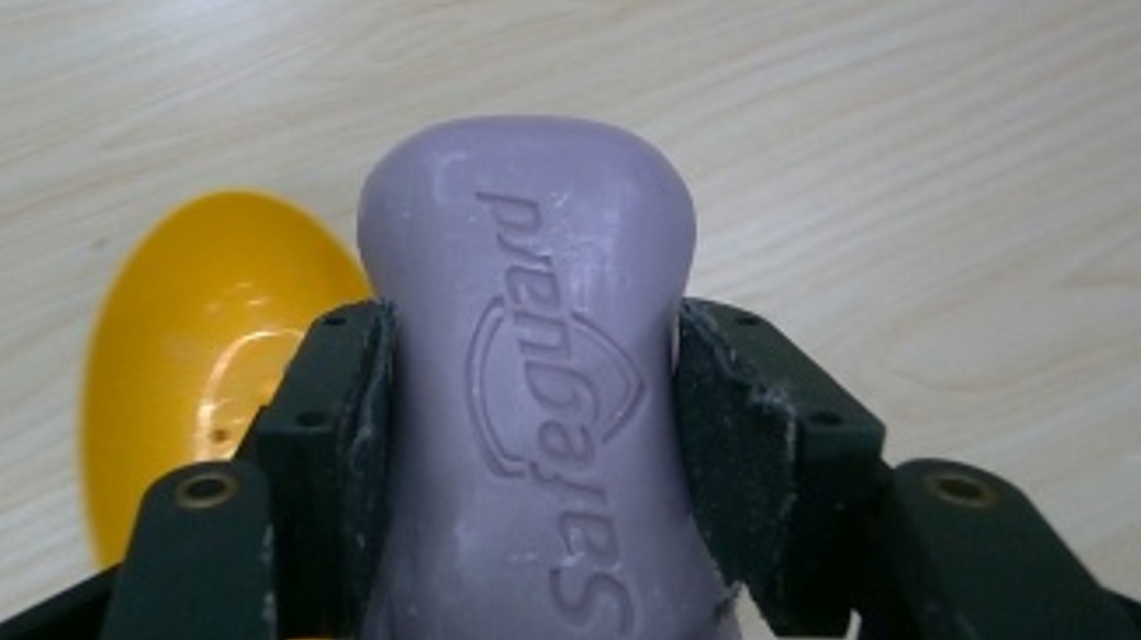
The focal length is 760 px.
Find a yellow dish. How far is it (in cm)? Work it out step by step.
Position in the image: (239, 271)
Edge pixels: (80, 474), (300, 215)
Size in the image = √((300 − 80)² + (474 − 215)²) = 340 px
Real size ≈ 10.0 cm
Depth = focal length × real size / size in the image = 760 × 10.0 / 340 = 22.4 cm
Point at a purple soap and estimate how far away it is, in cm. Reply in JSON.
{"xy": [551, 617], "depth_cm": 7.4}
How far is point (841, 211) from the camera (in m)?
0.258
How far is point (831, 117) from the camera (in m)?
0.272
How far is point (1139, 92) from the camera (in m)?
0.281
